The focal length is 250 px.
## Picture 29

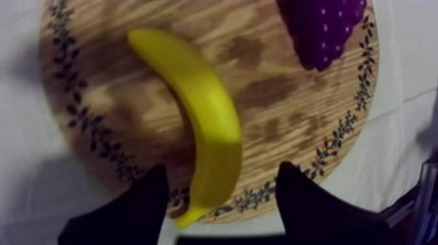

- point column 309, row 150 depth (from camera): 233 millimeters
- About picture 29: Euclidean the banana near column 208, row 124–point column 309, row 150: 116 millimeters
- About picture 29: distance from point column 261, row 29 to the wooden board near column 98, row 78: 145 millimeters
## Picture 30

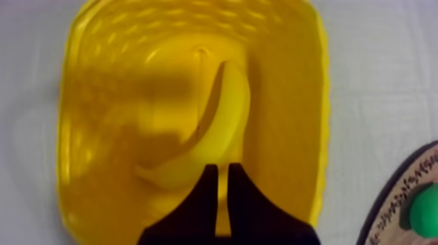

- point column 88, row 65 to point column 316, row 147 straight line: 190 millimeters
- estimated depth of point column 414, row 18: 287 millimeters
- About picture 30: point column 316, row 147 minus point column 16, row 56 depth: -113 millimeters
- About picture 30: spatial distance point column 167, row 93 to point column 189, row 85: 24 millimeters
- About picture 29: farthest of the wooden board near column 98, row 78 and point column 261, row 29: point column 261, row 29
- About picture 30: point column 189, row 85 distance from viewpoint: 254 millimeters
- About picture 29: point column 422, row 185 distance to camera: 324 millimeters
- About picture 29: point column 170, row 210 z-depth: 207 millimeters
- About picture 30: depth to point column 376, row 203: 268 millimeters
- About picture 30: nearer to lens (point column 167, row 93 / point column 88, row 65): point column 88, row 65
